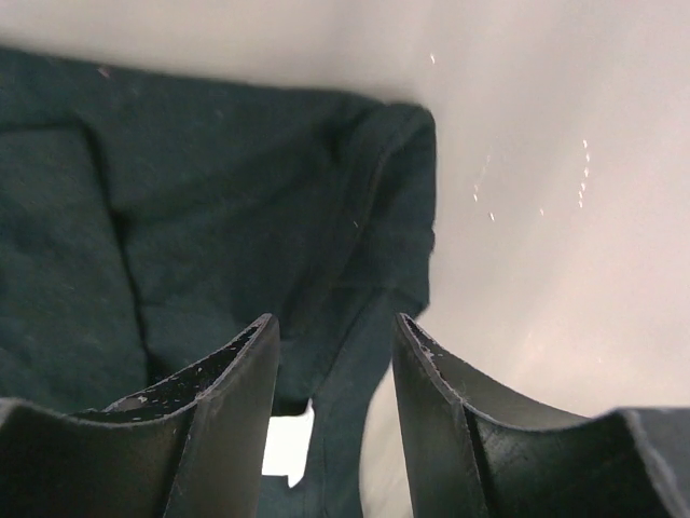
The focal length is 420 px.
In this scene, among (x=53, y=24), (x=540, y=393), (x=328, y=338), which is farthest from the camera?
(x=540, y=393)

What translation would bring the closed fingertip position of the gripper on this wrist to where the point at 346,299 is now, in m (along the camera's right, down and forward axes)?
(0.004, -0.006, 0.015)

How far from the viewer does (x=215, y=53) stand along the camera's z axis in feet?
0.434

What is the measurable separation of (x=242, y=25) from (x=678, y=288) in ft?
0.779

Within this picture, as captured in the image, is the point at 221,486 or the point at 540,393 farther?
the point at 540,393

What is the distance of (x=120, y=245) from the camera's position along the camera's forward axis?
0.459 feet

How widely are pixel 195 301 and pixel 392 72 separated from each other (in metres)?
0.106

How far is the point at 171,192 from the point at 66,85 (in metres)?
0.041

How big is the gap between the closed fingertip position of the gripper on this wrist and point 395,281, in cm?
3.1

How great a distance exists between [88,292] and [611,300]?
9.03 inches

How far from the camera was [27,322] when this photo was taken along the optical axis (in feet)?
0.473

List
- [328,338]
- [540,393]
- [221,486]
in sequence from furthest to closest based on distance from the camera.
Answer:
[540,393] → [328,338] → [221,486]

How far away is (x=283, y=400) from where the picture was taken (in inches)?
6.91

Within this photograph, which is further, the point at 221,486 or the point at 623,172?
the point at 623,172

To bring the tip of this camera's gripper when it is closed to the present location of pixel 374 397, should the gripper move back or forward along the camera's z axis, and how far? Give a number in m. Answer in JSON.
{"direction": "forward", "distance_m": 0.046}

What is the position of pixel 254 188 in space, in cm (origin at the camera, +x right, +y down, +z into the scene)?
(-3.0, -2.5, 14.2)

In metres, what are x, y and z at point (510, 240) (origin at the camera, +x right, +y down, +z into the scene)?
(0.071, -0.010, 0.182)

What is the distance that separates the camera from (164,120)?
13.0cm

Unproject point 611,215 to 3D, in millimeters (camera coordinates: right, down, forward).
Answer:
(121, -21, 189)

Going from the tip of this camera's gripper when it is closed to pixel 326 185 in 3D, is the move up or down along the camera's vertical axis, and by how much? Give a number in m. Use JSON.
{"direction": "up", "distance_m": 0.047}

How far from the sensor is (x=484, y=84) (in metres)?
0.155

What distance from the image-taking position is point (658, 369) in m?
0.234

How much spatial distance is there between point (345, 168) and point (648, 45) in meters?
0.132

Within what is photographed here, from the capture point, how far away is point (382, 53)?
14.4 centimetres

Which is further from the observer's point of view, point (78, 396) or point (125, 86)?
point (78, 396)

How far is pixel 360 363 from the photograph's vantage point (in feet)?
0.584

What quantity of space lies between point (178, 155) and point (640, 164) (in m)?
0.189
